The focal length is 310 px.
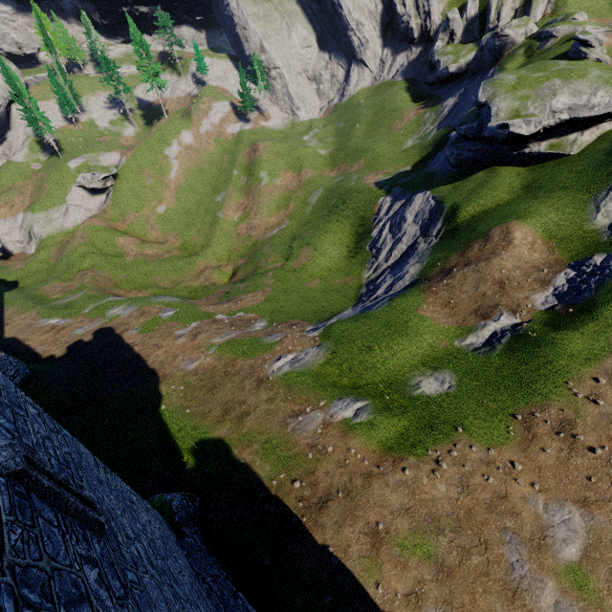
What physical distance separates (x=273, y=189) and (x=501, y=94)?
3680 cm

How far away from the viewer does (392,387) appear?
1930cm

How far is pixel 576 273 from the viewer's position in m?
20.2

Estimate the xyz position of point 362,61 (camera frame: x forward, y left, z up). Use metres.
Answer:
(65.94, -12.26, 52.65)

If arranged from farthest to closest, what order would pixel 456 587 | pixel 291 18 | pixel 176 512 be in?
pixel 291 18 → pixel 176 512 → pixel 456 587

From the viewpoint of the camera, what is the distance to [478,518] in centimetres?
1235

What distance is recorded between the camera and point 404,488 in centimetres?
1364

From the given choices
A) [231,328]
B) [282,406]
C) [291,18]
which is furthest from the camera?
[291,18]

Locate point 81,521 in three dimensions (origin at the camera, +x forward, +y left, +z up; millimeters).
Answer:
(5340, 3913, -3763)

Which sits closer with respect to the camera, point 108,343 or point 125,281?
point 108,343

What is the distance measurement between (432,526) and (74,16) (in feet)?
364

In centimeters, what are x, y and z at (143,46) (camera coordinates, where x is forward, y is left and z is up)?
(5878, 3114, 4987)

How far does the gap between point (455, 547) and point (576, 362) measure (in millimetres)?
10833

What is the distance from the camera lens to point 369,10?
63.4 m

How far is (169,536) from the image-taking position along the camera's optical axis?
10.8 metres

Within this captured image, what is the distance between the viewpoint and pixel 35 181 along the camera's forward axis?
59.6m

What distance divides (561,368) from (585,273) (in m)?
8.35

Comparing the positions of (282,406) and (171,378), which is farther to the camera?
(171,378)

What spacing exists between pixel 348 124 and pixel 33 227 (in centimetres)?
6216

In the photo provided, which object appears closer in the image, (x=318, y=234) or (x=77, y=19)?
(x=318, y=234)

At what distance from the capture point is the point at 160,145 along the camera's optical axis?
62.4 meters

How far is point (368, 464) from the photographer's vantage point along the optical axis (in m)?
14.9

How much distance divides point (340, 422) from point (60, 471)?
13472 millimetres
